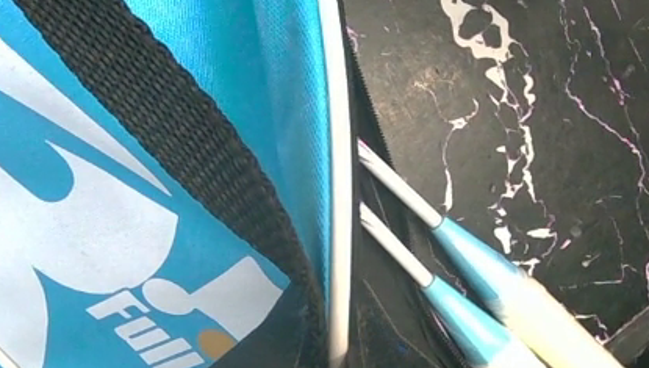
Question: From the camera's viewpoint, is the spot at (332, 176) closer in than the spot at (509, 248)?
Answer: yes

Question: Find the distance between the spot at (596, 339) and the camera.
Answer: Approximately 346 millimeters.

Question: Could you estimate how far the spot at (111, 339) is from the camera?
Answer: The spot at (111, 339) sits about 261 millimeters away.

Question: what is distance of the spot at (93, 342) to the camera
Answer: About 260 millimeters from the camera.

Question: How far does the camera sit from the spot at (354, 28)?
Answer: Approximately 279 millimeters.

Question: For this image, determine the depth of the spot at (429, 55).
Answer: The depth is 291 millimeters.

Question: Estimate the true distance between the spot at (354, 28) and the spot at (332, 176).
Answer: That's roughly 184 millimeters.

